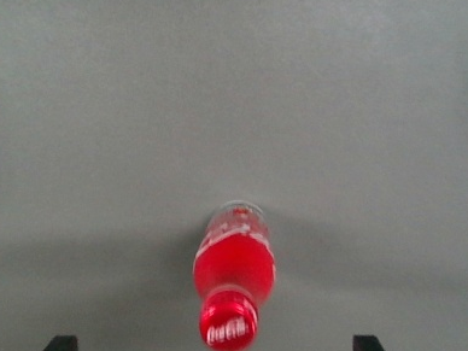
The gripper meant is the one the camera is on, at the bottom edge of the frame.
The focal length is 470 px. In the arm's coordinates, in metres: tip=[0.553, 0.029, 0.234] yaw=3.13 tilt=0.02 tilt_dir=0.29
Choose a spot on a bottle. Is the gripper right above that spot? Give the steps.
Bottle: at (235, 268)
Spot straight below the gripper: (228, 242)
Gap right in the picture: about 0.005 m
Gap up in the picture: about -0.009 m
Picture right, in the arm's axes = (cos(yaw), sin(yaw)) = (cos(3.13), sin(3.13)) = (-1.000, 0.012)
Picture up, in the arm's axes = (-sin(yaw), cos(yaw)) = (-0.012, -1.000)
Move = gap right * picture right + gap up * picture up = 0.005 * (-1.000, 0.012) + (-0.009) * (-0.012, -1.000) = (-0.005, 0.009) m
New position = tip + move = (0.553, 0.029) + (-0.005, 0.009) = (0.548, 0.038) m
Length of the move = sqrt((-0.005)^2 + 0.009^2) = 0.010 m
Lined up (within 0.02 m)? 0.010 < 0.02, so yes
